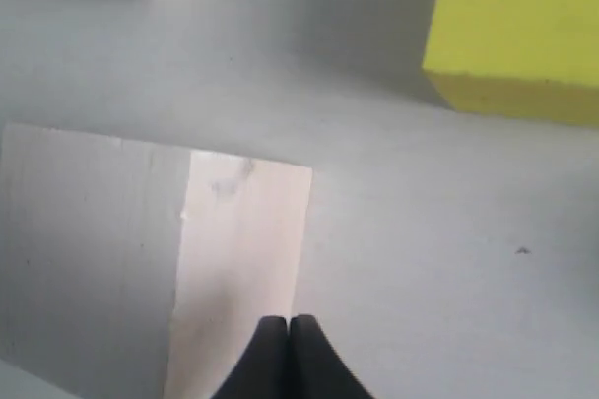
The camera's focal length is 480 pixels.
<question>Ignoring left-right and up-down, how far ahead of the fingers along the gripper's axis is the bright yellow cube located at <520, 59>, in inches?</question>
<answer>0.4 in</answer>
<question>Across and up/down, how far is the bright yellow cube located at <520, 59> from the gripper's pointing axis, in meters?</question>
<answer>0.051 m right and 0.068 m up</answer>
